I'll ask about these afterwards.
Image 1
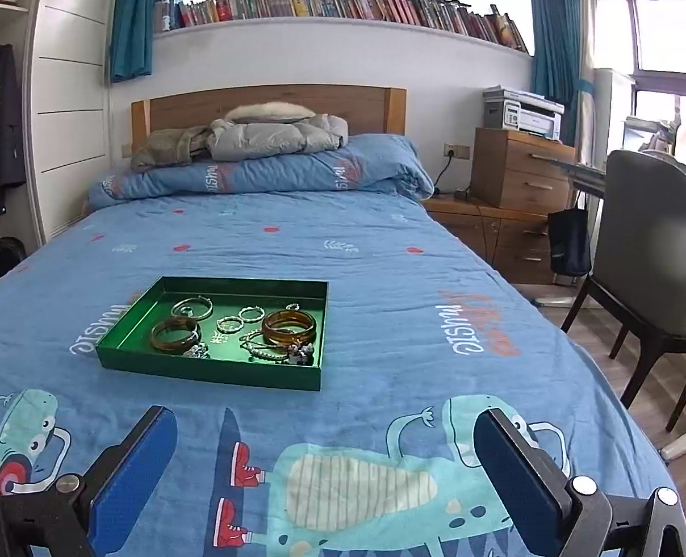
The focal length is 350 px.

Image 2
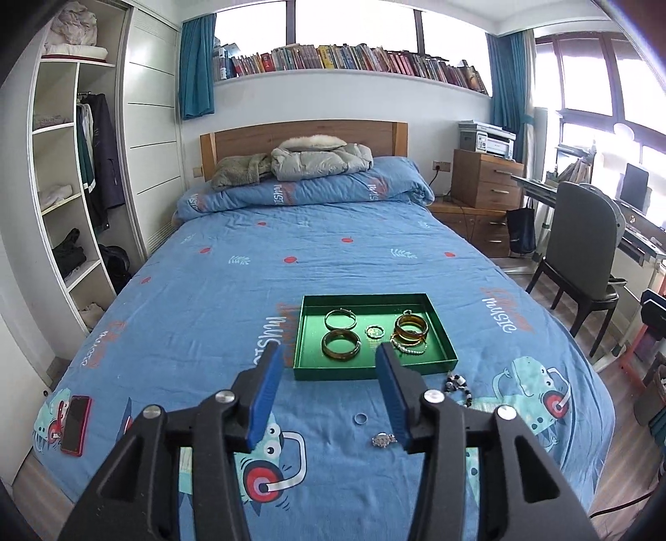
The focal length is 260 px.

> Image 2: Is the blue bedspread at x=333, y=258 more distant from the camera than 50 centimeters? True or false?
True.
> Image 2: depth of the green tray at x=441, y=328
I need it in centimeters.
Depth: 49.9 centimeters.
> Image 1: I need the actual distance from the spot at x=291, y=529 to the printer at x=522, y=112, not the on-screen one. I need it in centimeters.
204.1 centimeters
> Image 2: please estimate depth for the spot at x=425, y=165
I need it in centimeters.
185.5 centimeters, roughly.
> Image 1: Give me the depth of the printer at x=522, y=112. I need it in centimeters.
Estimated at 158.6 centimeters.
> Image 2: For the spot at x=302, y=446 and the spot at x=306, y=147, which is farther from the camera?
The spot at x=306, y=147 is the farther one.
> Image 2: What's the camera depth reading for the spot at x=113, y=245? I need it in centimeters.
The camera is 122.1 centimeters from the spot at x=113, y=245.
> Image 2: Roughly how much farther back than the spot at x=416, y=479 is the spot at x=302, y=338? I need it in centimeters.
It's 25.3 centimeters farther away.
